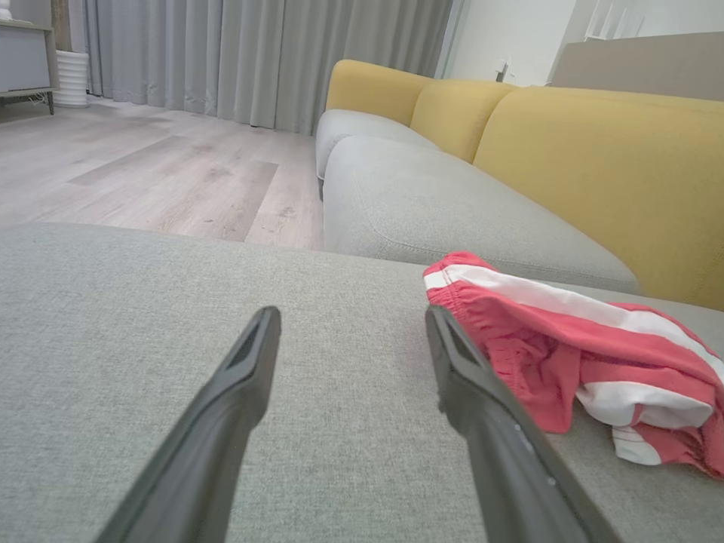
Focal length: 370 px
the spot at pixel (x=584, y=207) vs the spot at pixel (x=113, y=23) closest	the spot at pixel (x=584, y=207)
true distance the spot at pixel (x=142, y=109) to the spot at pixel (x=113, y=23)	0.73m
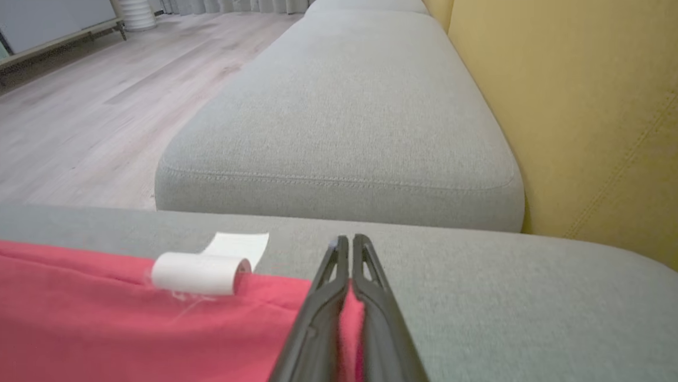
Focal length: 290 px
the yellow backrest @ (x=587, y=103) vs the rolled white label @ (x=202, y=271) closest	the rolled white label
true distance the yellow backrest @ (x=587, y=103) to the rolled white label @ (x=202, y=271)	0.43m
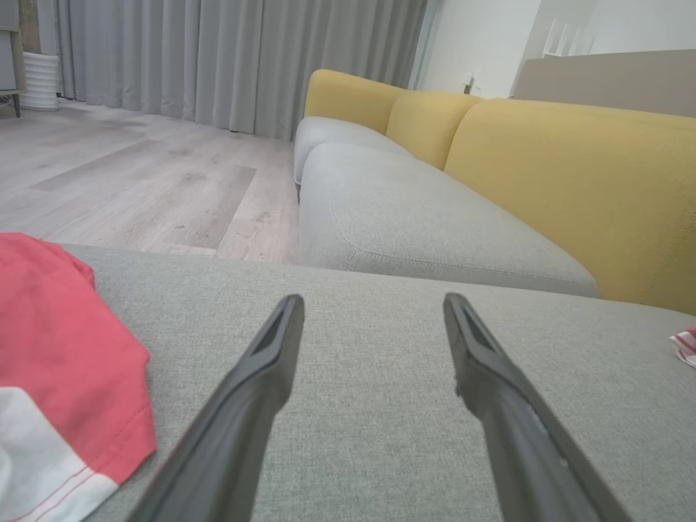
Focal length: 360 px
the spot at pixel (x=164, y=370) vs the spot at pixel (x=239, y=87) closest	the spot at pixel (x=164, y=370)
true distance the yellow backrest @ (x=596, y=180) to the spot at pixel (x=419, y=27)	3.17m
